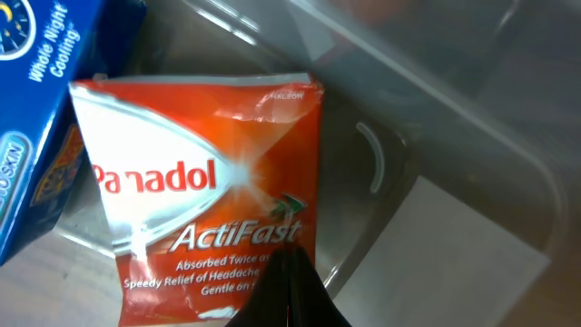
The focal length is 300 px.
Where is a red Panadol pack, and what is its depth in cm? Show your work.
Location: (202, 142)
Edge pixels: (103, 203), (316, 193)
Apparent span = sqrt((316 - 103)^2 + (203 - 193)^2) = 213 px
Actual span: about 6.3 cm
Distance from the camera = focal length * actual span / apparent span = 300 * 6.3 / 213 = 8.9 cm
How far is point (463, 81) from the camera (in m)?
0.12
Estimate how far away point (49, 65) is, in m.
0.08
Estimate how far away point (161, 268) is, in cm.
9.1
